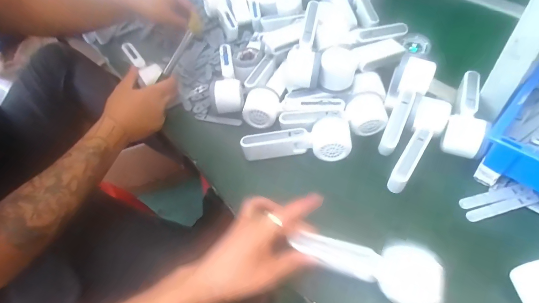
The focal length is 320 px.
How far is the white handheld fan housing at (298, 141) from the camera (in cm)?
49.3
